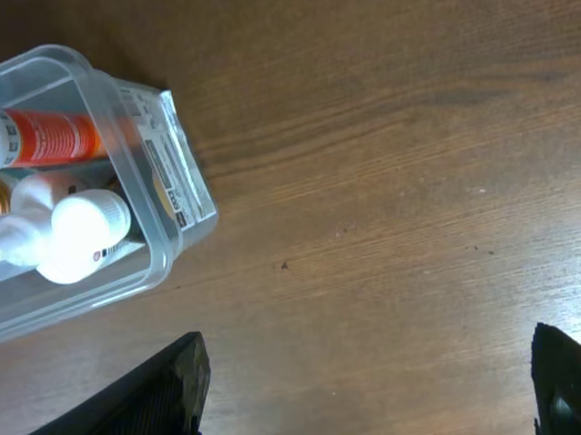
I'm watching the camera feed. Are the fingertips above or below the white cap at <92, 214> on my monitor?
Below.
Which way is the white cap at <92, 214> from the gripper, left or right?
Left.
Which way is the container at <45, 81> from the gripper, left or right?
Left.
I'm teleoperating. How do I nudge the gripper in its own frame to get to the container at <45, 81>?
Left by 6.5 inches / up by 1.5 inches / forward by 6.1 inches.
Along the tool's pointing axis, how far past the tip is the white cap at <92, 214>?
4.3 inches.
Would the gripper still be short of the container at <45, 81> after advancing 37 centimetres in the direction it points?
No.
